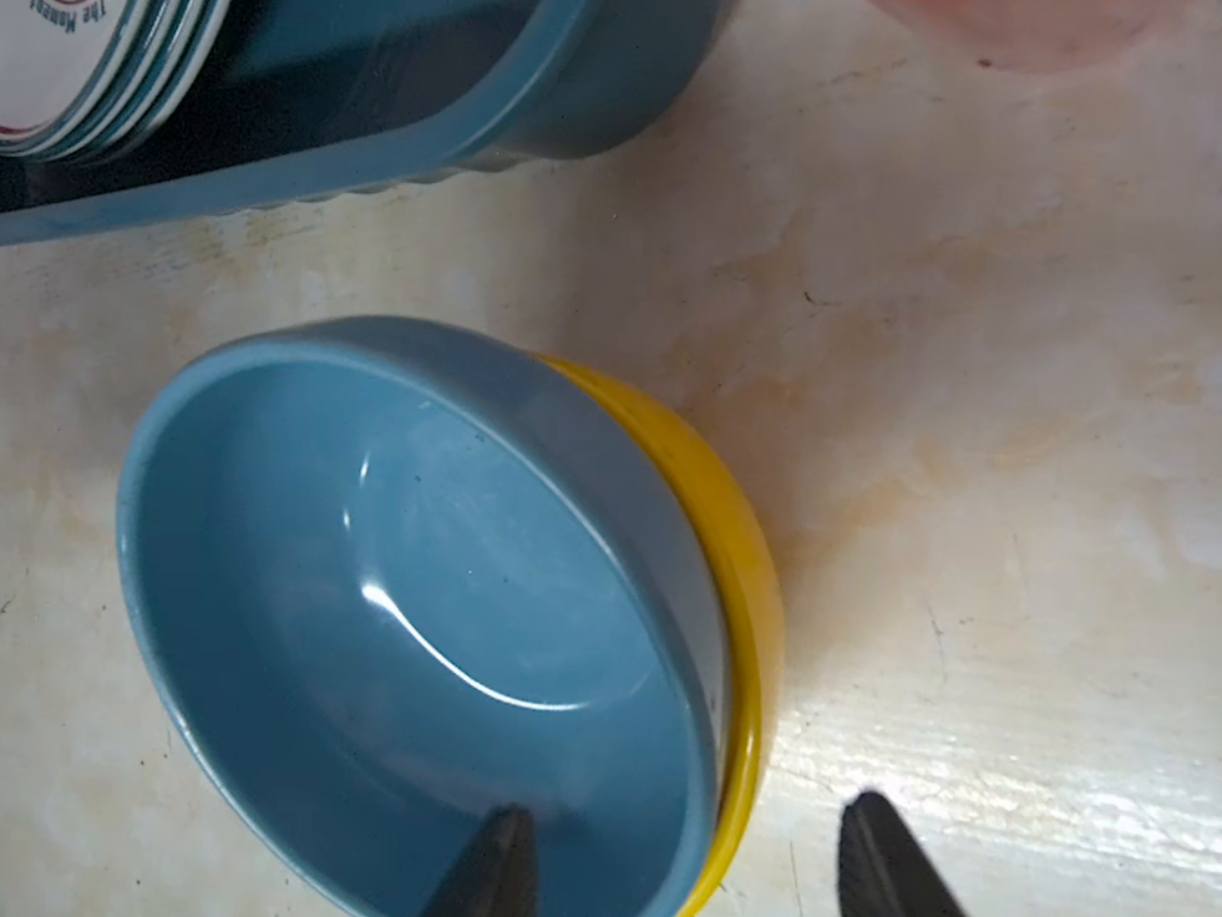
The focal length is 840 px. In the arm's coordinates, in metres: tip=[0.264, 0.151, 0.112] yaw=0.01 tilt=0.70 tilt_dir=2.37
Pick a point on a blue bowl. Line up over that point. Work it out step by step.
Blue bowl: at (414, 571)
Where the gripper would land: (914, 614)
Error right in the picture ≈ -0.092 m
Error up in the picture ≈ 0.010 m
Picture right, in the arm's axes = (cos(yaw), sin(yaw)) = (cos(0.01), sin(0.01)) = (1.000, 0.010)
Picture up, in the arm's axes = (-sin(yaw), cos(yaw)) = (-0.010, 1.000)
Move = error right · picture right + error up · picture up = -0.092 · (1.000, 0.010) + 0.010 · (-0.010, 1.000) = (-0.092, 0.009) m
Goal = tip + move = (0.264, 0.151) + (-0.092, 0.009) = (0.172, 0.160) m
Length of the move = √((-0.092)² + 0.009²) = 0.092 m
Lined up before the move (within 0.02 m)? 0.092 ≥ 0.02, so no
